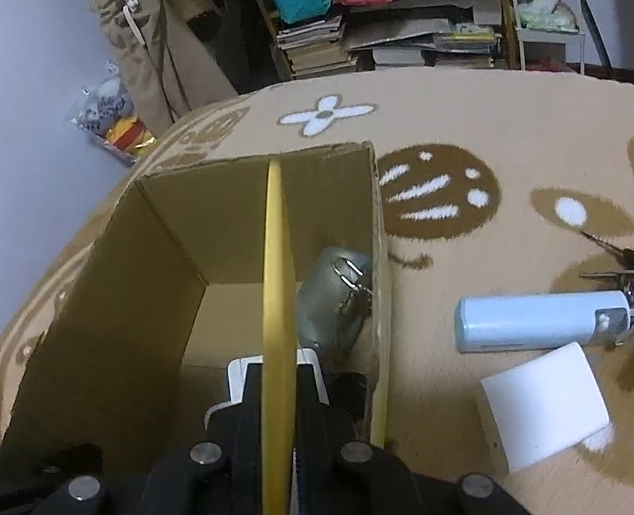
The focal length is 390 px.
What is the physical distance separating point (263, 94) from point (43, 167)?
35.21 inches

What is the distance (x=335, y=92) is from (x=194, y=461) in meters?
0.477

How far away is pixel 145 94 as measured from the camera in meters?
1.045

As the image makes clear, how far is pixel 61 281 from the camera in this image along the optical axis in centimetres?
40.1

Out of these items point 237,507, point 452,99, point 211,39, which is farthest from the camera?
point 211,39

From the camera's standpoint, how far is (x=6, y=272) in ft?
3.035

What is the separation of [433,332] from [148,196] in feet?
0.639

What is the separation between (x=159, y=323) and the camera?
0.238 metres

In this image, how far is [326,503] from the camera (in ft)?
0.216

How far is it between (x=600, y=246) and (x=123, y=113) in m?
1.270

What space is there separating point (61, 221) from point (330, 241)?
1201 mm

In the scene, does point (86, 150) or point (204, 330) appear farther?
point (86, 150)

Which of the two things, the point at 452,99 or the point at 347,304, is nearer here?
the point at 347,304

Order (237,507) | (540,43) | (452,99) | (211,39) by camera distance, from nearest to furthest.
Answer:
(237,507), (452,99), (540,43), (211,39)

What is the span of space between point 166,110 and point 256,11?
42.4 cm

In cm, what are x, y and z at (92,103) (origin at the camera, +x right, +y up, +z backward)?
(-70.2, 50.8, -104.5)

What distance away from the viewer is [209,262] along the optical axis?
27.4 centimetres

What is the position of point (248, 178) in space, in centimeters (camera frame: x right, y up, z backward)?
(-3.7, 4.4, -21.3)

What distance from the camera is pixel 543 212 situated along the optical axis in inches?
10.32

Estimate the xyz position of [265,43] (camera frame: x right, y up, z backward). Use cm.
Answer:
(-15.0, 68.6, -112.2)

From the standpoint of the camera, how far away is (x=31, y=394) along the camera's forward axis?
13.5cm

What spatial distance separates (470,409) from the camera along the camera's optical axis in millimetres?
194
